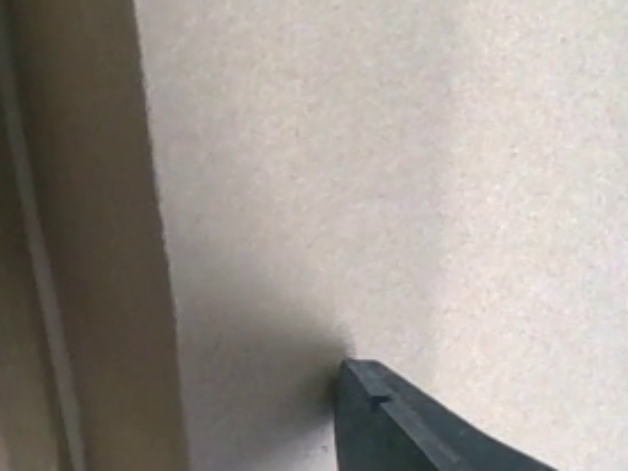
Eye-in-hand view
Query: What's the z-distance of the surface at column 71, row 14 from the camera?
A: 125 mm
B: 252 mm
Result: A
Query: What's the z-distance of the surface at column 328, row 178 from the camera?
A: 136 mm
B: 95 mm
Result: A
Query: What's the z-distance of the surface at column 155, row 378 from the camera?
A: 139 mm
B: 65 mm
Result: A
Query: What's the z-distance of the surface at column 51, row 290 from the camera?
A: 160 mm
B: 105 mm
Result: A
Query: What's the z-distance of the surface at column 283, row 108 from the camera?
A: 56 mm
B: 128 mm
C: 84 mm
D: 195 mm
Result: B
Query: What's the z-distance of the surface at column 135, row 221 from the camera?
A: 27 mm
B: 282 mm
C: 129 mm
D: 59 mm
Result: C
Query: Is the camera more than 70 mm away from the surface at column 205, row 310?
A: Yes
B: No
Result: A
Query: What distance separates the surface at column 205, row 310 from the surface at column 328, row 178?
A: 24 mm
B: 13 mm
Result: A
